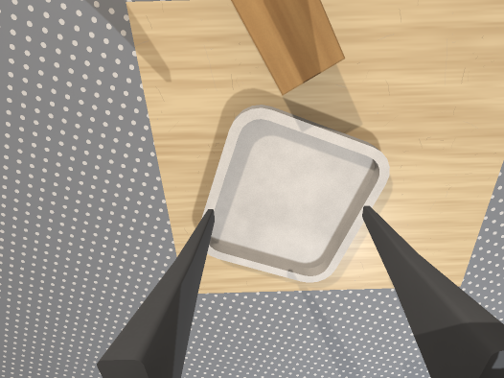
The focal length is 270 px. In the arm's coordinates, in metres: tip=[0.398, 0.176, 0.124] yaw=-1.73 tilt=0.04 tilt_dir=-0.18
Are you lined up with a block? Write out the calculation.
Block: at (278, 9)
Where the gripper would land: (281, 163)
Gap right in the image ≈ -0.003 m
Gap up in the image ≈ 0.098 m
Image right, in the arm's axes = (cos(yaw), sin(yaw)) = (cos(-1.73), sin(-1.73)) = (-0.159, -0.987)
Image up, in the arm's axes = (-sin(yaw), cos(yaw)) = (0.987, -0.159)
Move = gap right × image right + gap up × image up = -0.003 × (-0.159, -0.987) + 0.098 × (0.987, -0.159) = (0.097, -0.013) m
Goal = tip + move = (0.398, 0.176) + (0.097, -0.013) = (0.495, 0.163) m
Length of the move = √(0.097² + (-0.013)²) = 0.098 m
Lined up (within 0.02 m)? 0.098 ≥ 0.02, so no
